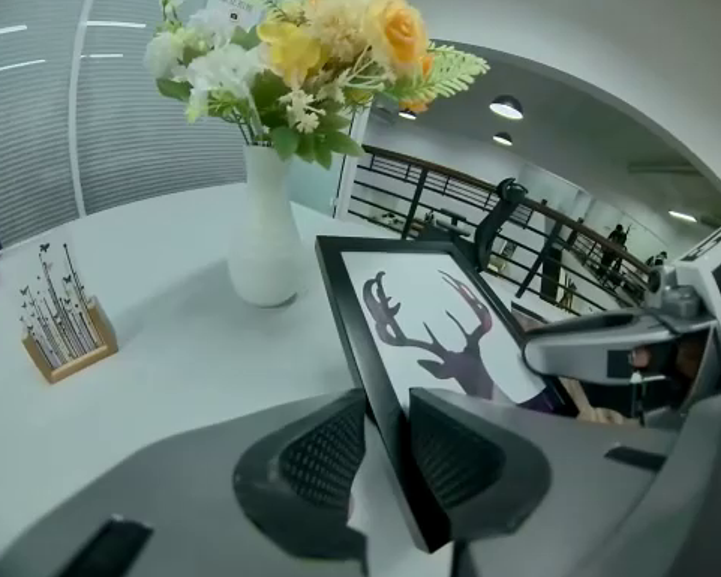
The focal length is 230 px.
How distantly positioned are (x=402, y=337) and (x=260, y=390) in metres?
0.166

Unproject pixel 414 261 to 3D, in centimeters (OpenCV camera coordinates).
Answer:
(4.8, -2.4, 19.4)

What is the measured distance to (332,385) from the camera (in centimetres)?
23.2

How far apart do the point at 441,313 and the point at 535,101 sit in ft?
16.747

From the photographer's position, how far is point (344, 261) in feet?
0.556

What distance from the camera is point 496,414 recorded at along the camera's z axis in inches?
2.64

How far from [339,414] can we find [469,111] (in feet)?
19.872

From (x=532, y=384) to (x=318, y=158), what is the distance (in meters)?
0.257

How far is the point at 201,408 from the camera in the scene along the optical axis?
0.183 meters

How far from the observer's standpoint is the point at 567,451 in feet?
0.125

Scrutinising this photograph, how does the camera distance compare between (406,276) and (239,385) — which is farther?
(239,385)

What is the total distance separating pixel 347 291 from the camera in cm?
15.5

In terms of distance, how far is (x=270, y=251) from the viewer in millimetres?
261

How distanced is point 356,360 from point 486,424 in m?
0.083

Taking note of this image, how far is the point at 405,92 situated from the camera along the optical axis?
0.112 meters

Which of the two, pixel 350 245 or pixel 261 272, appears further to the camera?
pixel 261 272

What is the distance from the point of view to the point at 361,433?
10.4cm

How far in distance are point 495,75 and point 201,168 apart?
462.4cm

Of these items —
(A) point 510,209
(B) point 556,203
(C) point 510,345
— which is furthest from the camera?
(B) point 556,203

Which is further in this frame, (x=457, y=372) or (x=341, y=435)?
(x=457, y=372)

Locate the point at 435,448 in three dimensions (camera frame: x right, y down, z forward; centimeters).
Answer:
(3.0, 6.9, 8.2)

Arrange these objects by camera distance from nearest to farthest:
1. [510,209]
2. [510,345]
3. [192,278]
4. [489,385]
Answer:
1. [489,385]
2. [510,345]
3. [192,278]
4. [510,209]

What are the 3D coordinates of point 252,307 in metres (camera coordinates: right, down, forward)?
(-0.151, 0.028, 0.305)
